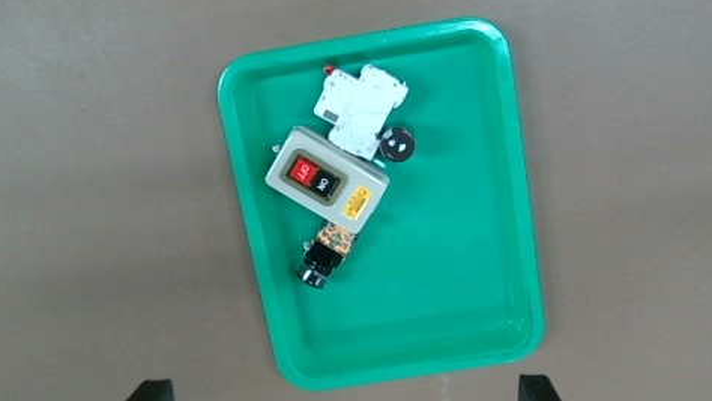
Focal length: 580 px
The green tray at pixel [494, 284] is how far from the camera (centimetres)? That's 57.9 cm.
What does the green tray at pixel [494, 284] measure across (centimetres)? Around 26.4 cm across.
